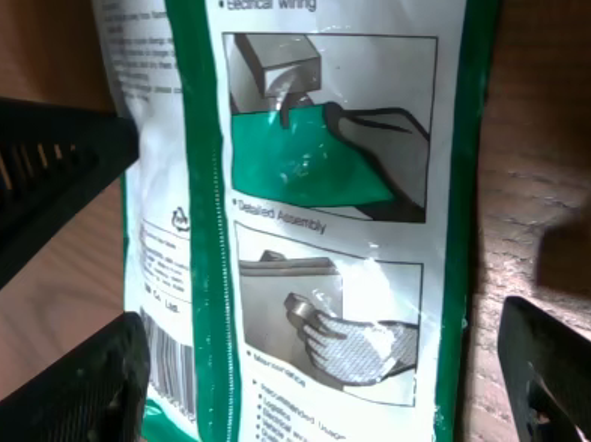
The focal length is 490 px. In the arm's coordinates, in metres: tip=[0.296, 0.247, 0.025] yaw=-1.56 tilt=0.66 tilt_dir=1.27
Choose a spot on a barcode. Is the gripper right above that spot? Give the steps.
Barcode: at (176, 394)
Spot straight below the gripper: (376, 296)
Offset right in the image ≈ -0.075 m
Offset up in the image ≈ -0.061 m
Image right, in the arm's axes = (cos(yaw), sin(yaw)) = (cos(-1.56), sin(-1.56)) = (0.011, -1.000)
Image up, in the arm's axes = (-sin(yaw), cos(yaw)) = (1.000, 0.011)
Move = offset right · image right + offset up · image up = -0.075 · (0.011, -1.000) + (-0.061) · (1.000, 0.011) = (-0.062, 0.074) m
Goal = tip + move = (0.296, 0.247) + (-0.062, 0.074) = (0.234, 0.321) m
Length of the move = √((-0.062)² + 0.074²) = 0.097 m
Lined up (within 0.02 m)? 0.097 ≥ 0.02, so no
